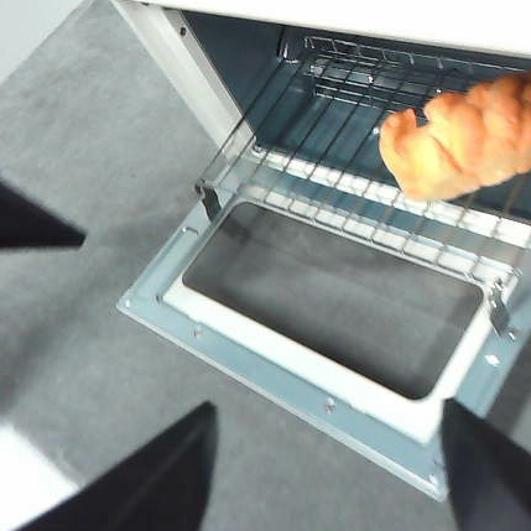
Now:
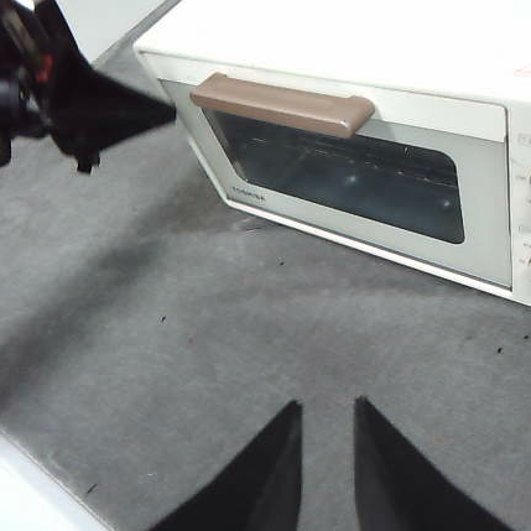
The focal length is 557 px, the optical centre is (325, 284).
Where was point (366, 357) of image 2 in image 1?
[397, 343]
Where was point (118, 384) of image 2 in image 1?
[128, 376]
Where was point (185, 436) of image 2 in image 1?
hidden
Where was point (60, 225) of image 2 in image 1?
[54, 196]
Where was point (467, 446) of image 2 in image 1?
hidden
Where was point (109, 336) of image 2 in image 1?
[115, 321]
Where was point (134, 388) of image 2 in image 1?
[145, 380]
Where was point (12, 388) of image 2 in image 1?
[18, 380]
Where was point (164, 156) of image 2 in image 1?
[160, 112]
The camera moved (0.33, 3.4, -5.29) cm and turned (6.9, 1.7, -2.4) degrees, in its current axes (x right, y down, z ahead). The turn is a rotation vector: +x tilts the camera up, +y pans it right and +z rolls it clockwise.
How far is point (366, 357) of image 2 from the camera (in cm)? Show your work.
Match in image 1: (397, 343)
Lens distortion: small
With the camera's turn undone = (397, 343) rotated by (-6.9, -1.7, 2.4) degrees = (378, 414)
Shift in y = 414 - 357 = 57 px
Pixels from centre = 414 - 284 = 130 px
Depth = (focal length · move down - pixels from centre · move ahead) / shift = (557 · 3.4 - 130 · (-5.29)) / 57 = (1893.8 - (-687.7)) / 57 = 2581.5 / 57 = 45.3 cm
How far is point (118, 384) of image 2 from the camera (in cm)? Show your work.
Match in image 1: (128, 376)
Lens distortion: small
With the camera's turn undone = (128, 376) rotated by (-6.9, -1.7, 2.4) degrees = (98, 439)
Shift in y = 439 - 384 = 55 px
Pixels from centre = 439 - 284 = 155 px
Depth = (focal length · move down - pixels from centre · move ahead) / shift = (557 · 3.4 - 155 · (-5.29)) / 55 = (1893.8 - (-819.95)) / 55 = 2713.75 / 55 = 49.3 cm
